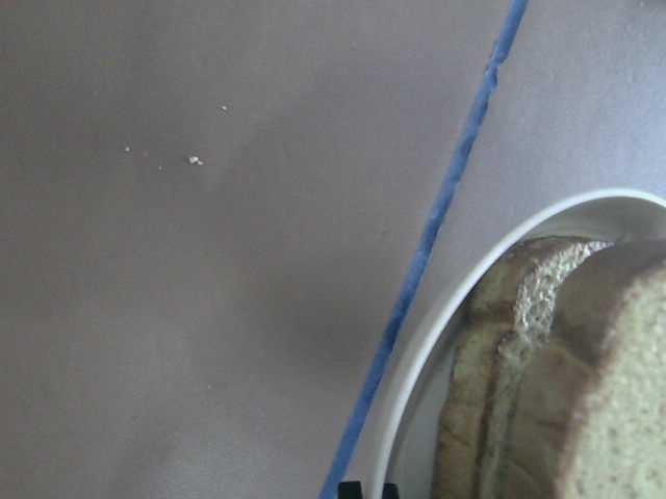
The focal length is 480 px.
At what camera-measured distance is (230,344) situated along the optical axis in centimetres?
21.5

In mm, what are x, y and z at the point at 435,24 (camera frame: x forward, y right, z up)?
(227, 48, 107)

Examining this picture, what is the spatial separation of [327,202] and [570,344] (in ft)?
0.403

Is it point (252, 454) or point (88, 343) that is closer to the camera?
point (88, 343)

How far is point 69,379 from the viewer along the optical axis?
0.190 meters

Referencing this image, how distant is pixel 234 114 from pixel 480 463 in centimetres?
15.4

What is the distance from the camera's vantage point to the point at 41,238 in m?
0.177

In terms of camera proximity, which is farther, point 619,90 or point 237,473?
point 619,90

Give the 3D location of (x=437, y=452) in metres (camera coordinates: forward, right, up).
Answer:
(0.151, 0.032, -0.063)

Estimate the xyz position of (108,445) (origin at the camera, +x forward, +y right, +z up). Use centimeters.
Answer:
(20.1, -9.4, -8.1)

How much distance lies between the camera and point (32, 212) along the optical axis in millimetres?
174

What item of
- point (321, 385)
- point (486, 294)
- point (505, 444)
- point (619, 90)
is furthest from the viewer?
point (619, 90)

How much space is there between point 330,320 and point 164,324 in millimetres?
76

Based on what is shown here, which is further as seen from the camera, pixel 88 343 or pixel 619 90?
pixel 619 90

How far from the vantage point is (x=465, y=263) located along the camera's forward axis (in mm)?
262

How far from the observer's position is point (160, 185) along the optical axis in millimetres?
191

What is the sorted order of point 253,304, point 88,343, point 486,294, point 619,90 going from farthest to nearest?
point 619,90
point 253,304
point 88,343
point 486,294

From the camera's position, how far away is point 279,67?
201 mm

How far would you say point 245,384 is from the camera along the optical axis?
0.222 meters

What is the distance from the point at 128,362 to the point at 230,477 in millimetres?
77

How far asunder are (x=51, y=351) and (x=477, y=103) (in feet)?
0.730

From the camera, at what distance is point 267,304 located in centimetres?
21.9

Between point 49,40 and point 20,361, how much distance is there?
11.7 cm
